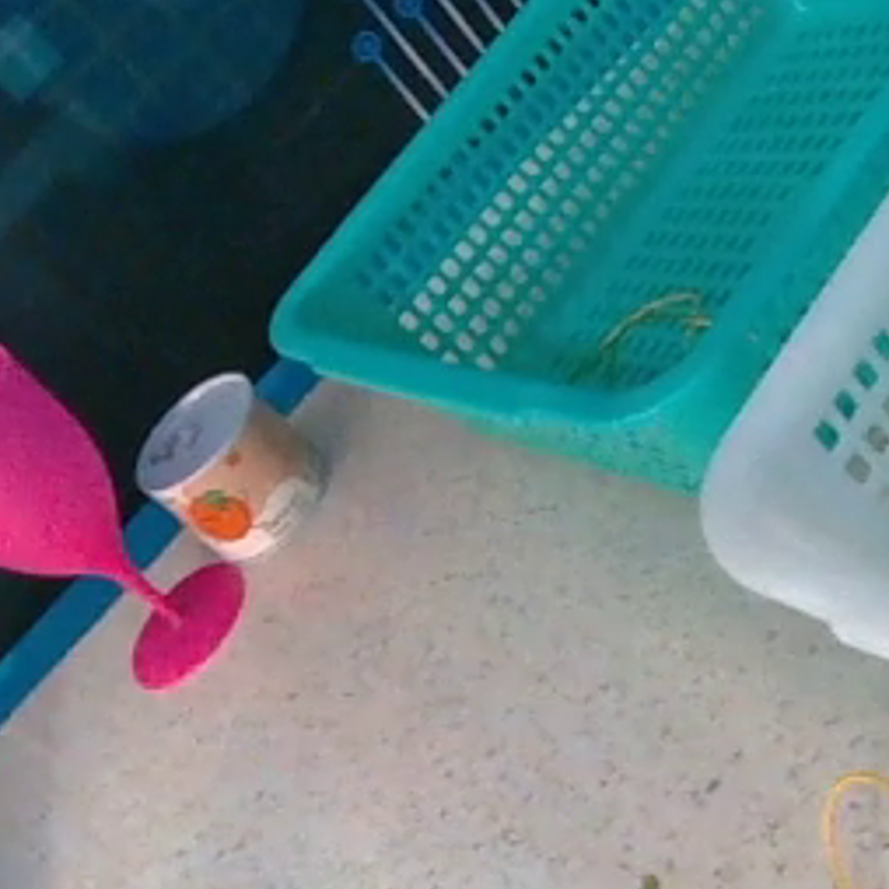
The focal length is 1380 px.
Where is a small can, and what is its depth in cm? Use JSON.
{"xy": [222, 467], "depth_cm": 65.2}
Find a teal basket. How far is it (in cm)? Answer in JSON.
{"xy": [579, 267], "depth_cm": 64.9}
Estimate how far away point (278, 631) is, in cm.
63.3
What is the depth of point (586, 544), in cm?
53.6
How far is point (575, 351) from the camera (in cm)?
62.0
